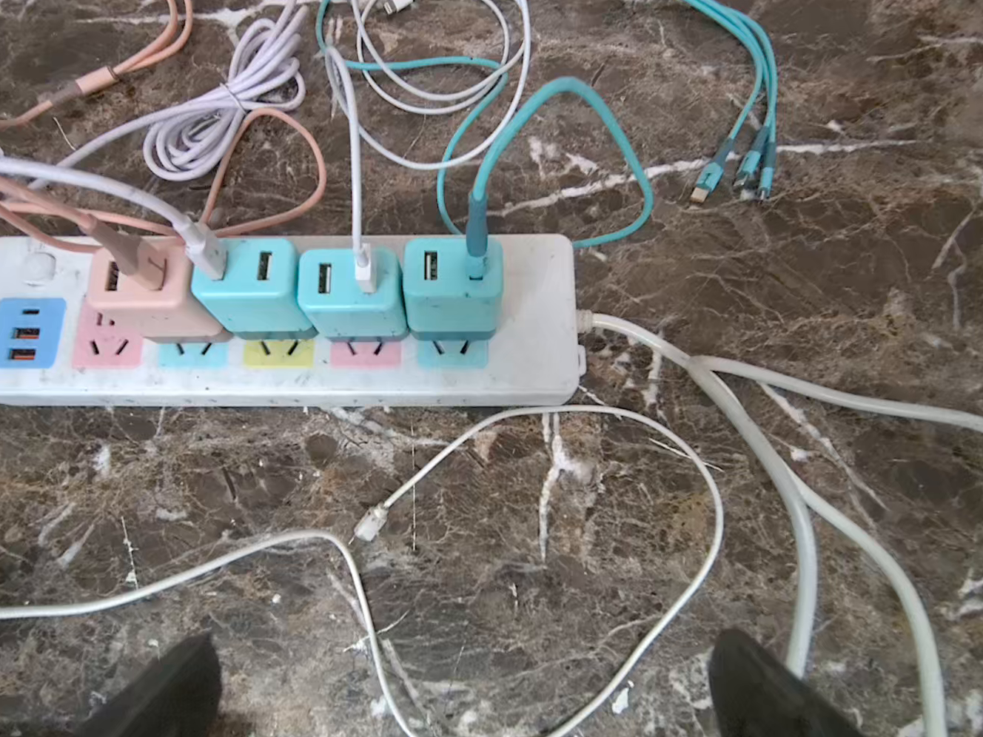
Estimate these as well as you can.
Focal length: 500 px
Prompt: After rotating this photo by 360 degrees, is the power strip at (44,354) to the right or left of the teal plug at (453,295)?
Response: Left

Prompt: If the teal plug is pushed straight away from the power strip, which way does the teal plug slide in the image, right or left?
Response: Right

